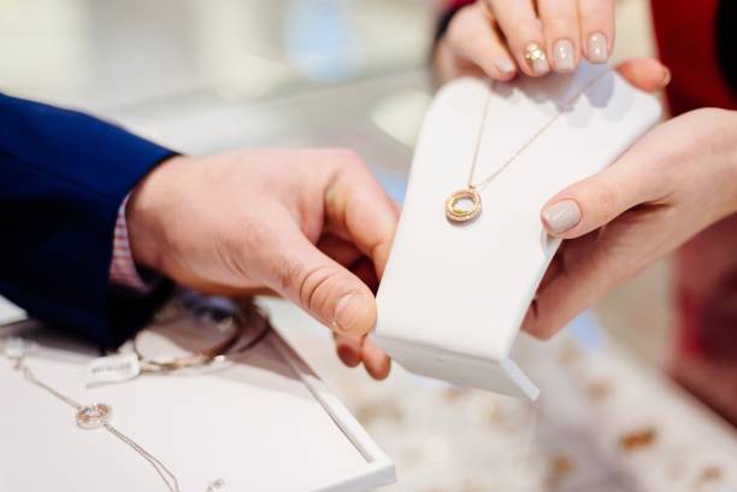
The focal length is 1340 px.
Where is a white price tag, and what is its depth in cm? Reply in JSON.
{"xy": [112, 369], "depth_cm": 56.6}
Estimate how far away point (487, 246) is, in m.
0.524
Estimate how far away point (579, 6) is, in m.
0.588
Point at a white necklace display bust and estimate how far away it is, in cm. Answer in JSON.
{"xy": [508, 240], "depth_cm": 52.5}
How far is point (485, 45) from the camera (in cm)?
61.0
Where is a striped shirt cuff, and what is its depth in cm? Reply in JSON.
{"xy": [125, 259], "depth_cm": 61.3}
